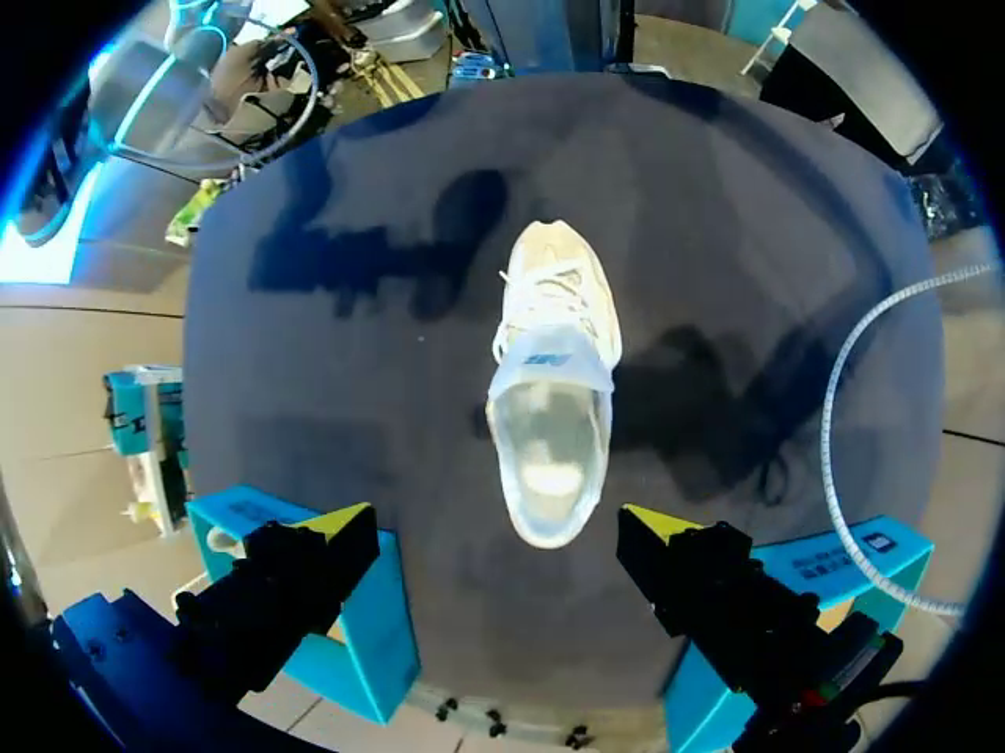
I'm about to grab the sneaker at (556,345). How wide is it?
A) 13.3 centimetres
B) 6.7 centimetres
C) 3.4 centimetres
B
